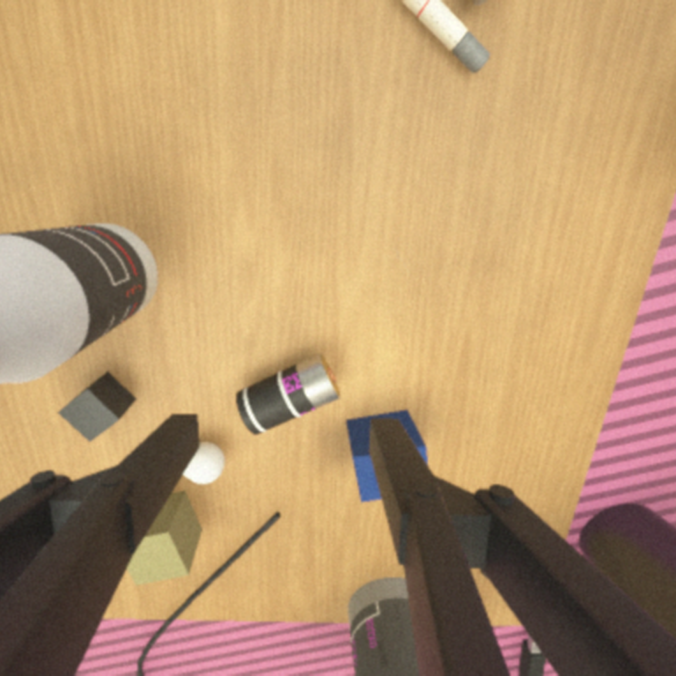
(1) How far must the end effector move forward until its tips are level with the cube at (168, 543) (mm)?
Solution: ~71 mm
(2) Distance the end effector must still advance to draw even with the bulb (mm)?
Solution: ~79 mm
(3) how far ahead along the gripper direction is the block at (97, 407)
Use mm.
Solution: ~70 mm
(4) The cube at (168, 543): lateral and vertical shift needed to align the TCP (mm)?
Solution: 72 mm to the left / 103 mm down
